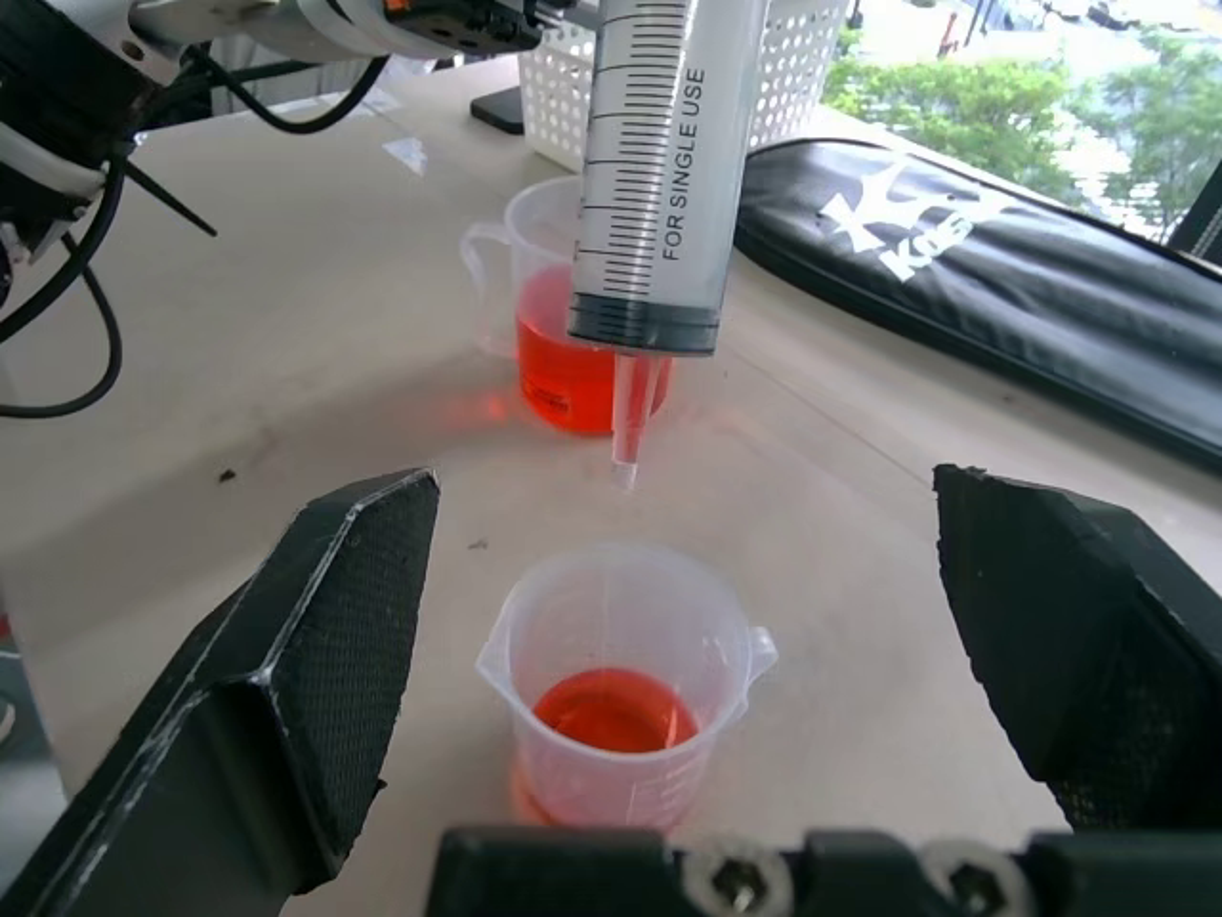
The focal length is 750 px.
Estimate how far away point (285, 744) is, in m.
0.06
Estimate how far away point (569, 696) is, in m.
0.26
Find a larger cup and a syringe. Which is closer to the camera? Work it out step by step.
Larger cup: pixel (694, 639), depth ≈ 24.8 cm
Syringe: pixel (673, 96), depth ≈ 19.0 cm
Comparison: 19.0 < 24.8
Closer to the camera: syringe
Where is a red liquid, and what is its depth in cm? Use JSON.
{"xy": [608, 707], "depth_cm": 25.8}
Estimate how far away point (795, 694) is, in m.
0.28
